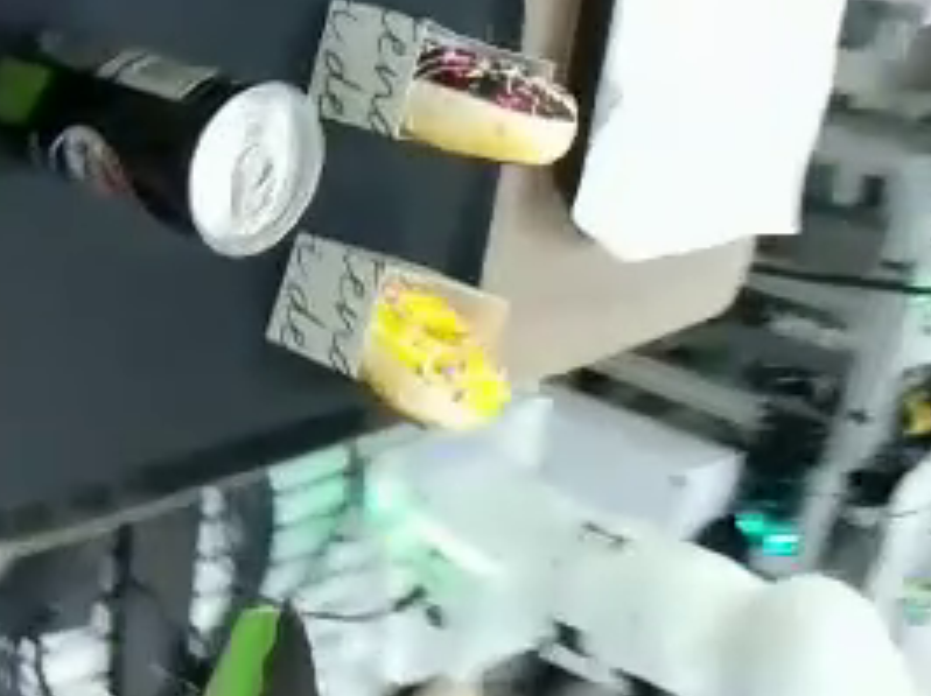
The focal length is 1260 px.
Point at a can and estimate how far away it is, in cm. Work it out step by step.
Pixel: (222, 155)
Opposite edges: (136, 205), (170, 62)
Apparent size = √((170 - 136)² + (205 - 62)²) = 147 px
Physical size ≈ 4.5 cm
Distance from the camera = focal length · physical size / apparent size = 1260 · 4.5 / 147 = 38.6 cm
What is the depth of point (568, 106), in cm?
55.4
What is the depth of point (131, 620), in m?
0.76
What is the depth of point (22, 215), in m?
0.43
